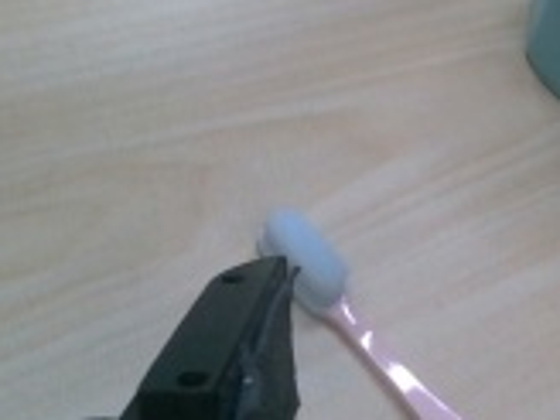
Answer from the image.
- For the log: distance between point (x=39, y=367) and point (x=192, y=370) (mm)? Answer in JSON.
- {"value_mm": 116}
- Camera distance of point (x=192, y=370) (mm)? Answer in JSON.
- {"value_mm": 73}
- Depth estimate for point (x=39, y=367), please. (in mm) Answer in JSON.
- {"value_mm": 177}
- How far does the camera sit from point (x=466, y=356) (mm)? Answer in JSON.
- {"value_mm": 189}
